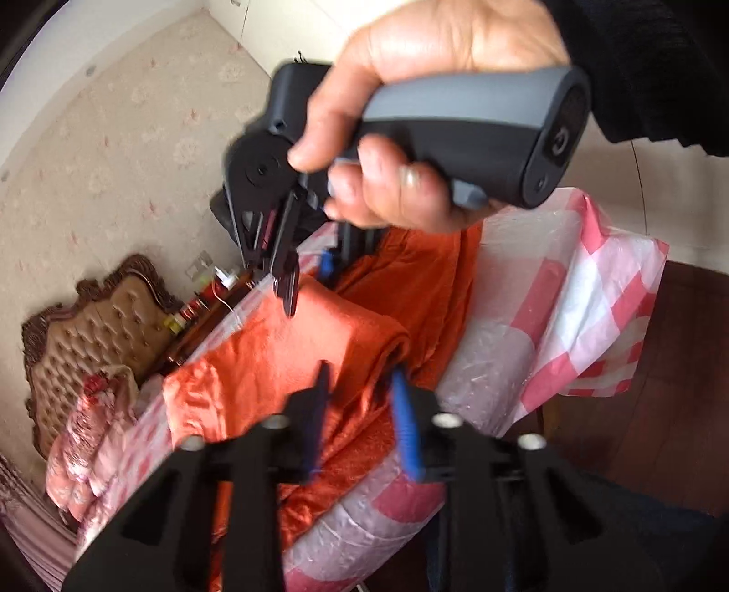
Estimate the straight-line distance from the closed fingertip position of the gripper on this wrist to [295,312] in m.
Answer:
0.09

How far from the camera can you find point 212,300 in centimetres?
122.3

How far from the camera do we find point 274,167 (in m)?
0.14

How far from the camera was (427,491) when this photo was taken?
0.09 metres

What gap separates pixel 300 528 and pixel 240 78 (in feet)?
6.69

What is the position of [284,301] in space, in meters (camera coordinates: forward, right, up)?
(0.206, -0.058, 0.000)

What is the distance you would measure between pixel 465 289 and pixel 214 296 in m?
1.32

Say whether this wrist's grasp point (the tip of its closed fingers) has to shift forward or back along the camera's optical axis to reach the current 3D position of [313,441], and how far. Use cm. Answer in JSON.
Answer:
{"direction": "back", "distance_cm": 5.5}

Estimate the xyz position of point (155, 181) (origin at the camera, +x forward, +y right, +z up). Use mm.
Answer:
(1169, -1176, 683)

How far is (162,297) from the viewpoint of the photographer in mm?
1265

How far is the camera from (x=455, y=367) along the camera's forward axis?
128 mm

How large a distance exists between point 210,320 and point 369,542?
3.860ft

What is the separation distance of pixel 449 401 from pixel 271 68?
1966 mm

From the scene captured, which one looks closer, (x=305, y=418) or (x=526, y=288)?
(x=305, y=418)

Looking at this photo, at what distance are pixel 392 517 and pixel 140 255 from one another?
1.67m

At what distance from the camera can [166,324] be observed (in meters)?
1.21

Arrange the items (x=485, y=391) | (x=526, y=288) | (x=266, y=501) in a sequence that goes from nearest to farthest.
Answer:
(x=266, y=501) < (x=485, y=391) < (x=526, y=288)

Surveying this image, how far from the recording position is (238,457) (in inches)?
2.41

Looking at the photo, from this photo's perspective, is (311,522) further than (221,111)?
No

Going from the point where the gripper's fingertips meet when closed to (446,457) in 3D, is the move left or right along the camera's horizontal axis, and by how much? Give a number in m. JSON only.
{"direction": "right", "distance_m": 0.023}

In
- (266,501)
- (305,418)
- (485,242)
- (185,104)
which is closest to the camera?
(266,501)

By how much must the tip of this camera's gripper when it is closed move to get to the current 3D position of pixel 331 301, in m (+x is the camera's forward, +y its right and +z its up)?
(0.031, -0.018, 0.034)

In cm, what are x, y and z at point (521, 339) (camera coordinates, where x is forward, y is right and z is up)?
(11.5, 7.4, -1.8)

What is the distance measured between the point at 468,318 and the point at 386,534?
11.7 cm

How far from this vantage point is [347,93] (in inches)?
3.41

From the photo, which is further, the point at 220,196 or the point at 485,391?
the point at 220,196

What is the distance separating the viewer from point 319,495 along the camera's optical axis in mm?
108
